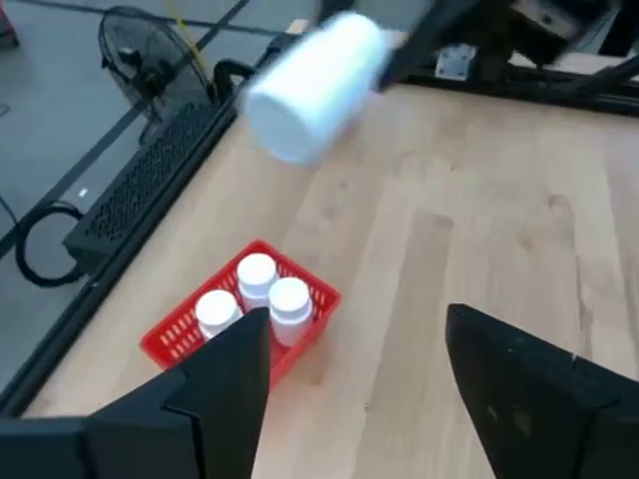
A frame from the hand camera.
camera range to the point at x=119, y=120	206.6 centimeters
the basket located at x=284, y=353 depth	41.8 centimeters
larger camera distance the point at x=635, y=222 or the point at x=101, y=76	the point at x=101, y=76
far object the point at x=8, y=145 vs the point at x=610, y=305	the point at x=8, y=145
